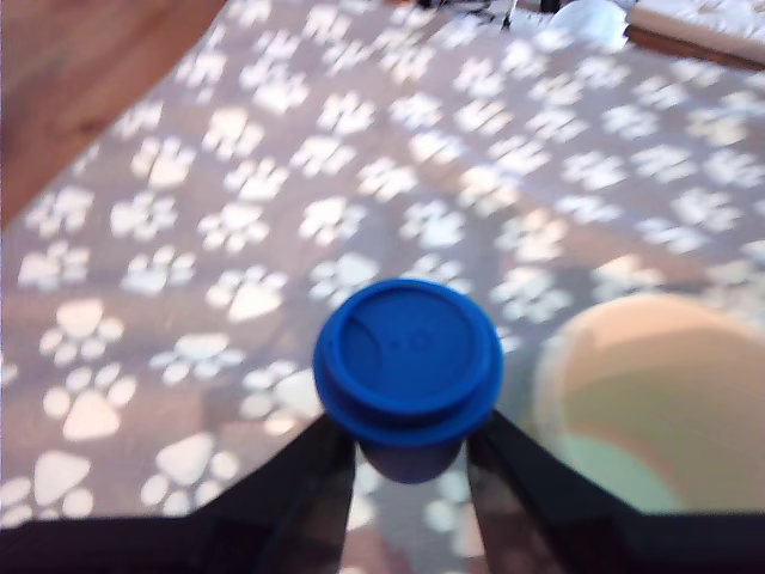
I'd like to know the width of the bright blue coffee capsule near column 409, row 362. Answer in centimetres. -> ~3.3 centimetres.
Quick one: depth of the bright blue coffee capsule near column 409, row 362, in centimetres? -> ~9.5 centimetres.
